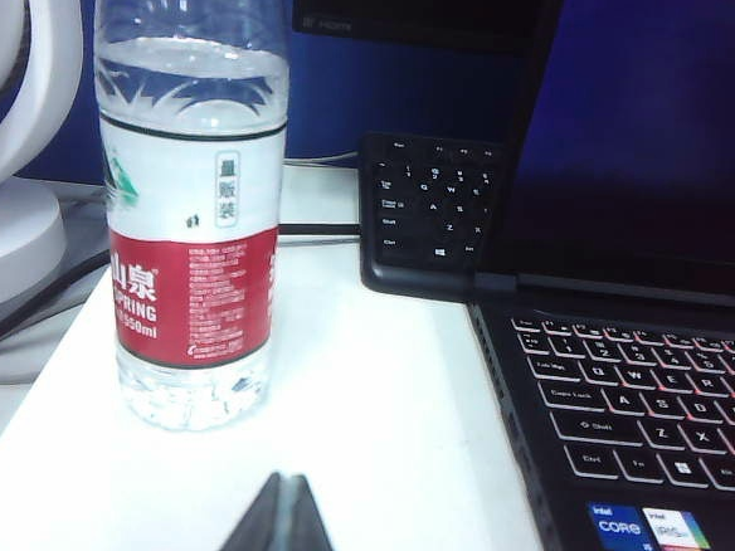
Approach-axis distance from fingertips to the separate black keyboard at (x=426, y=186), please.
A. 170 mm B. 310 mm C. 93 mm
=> B
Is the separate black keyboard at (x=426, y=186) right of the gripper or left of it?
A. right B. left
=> A
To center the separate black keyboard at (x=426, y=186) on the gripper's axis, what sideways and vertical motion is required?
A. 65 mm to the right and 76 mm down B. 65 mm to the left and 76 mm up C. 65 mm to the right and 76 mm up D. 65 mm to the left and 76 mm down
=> A
